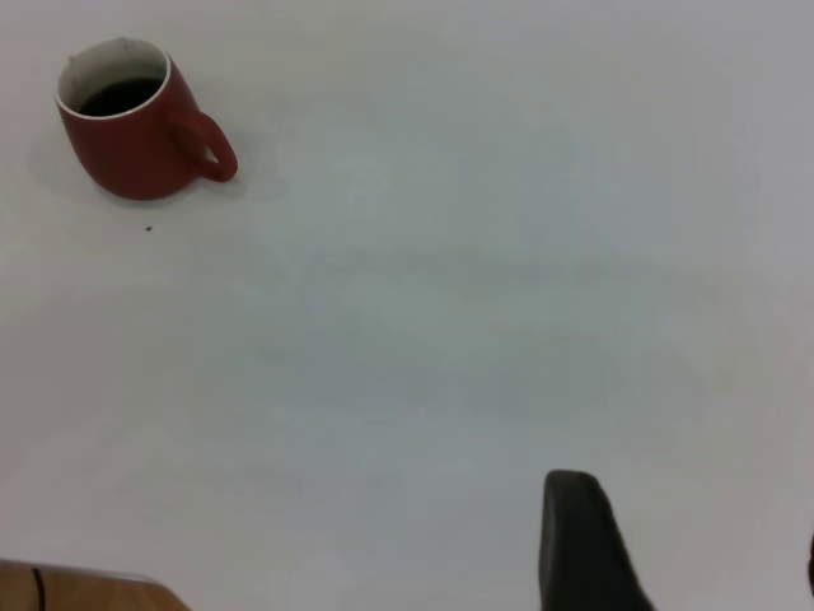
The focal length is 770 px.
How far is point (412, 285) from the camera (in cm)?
49.2
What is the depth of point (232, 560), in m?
0.409
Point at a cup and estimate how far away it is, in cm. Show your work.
Pixel: (126, 145)
Endpoints: (76, 155), (193, 97)
Size in pixels = √((193 − 76)² + (155 − 97)²) = 131 px
True size ≈ 8.2 cm
Distance = focal length × true size / size in pixels = 770 × 8.2 / 131 = 48.2 cm
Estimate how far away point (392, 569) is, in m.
0.407
